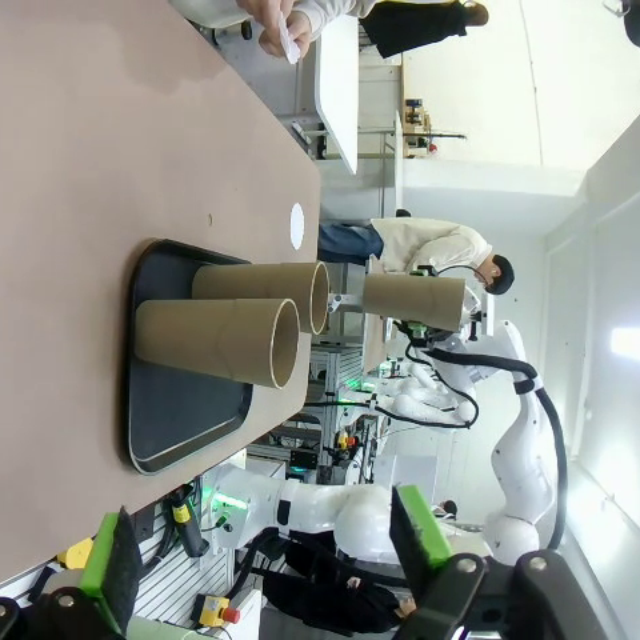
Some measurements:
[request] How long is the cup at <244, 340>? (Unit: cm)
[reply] 16.8
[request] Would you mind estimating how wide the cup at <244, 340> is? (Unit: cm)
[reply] 7.2
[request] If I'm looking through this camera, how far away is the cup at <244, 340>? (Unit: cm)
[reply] 42.7
